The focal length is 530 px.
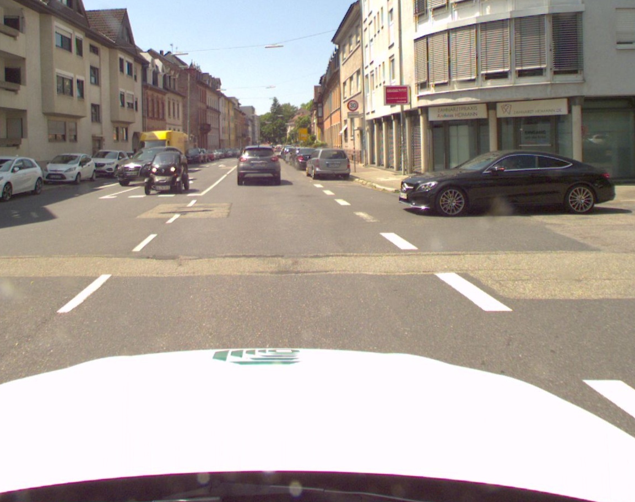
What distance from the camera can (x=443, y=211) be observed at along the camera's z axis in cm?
1194

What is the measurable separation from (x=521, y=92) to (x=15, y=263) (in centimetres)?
1595

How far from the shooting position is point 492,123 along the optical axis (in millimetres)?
19131

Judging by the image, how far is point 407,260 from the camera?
745 cm

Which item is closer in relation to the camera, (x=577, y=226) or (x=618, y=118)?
(x=577, y=226)

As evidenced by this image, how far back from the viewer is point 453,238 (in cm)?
911

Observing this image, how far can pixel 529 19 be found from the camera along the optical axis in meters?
17.0

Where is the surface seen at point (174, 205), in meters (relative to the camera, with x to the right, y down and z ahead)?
(-3.86, -1.17, 13.92)

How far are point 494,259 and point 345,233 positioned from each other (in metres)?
2.70

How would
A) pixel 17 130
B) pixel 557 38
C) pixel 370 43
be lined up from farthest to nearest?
pixel 370 43, pixel 17 130, pixel 557 38

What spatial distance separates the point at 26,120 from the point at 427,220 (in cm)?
2435

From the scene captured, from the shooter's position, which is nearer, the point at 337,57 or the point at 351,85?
the point at 351,85

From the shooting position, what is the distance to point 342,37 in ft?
133

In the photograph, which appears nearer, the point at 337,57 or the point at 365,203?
the point at 365,203

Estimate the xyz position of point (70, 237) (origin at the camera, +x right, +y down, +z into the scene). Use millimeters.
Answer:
(-4326, -209, 8957)

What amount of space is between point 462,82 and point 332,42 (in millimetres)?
26880

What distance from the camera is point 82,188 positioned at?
21095mm

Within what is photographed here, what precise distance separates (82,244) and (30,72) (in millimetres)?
23809

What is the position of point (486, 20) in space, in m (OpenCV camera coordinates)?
(5.56, -7.56, 17.50)

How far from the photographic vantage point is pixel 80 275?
635 cm

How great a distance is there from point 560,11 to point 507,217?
9.01m

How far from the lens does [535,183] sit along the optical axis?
39.9 ft

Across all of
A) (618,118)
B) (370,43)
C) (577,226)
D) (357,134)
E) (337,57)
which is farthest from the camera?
(337,57)
